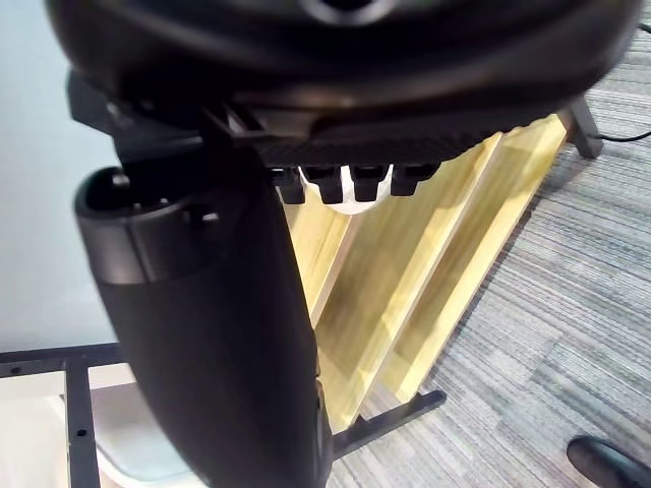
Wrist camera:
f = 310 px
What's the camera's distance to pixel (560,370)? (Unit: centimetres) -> 49.1
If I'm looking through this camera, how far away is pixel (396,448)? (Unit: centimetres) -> 68.3
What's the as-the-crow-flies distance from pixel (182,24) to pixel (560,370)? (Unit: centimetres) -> 63.6
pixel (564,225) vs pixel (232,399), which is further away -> pixel (564,225)
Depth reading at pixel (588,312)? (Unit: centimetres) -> 47.5
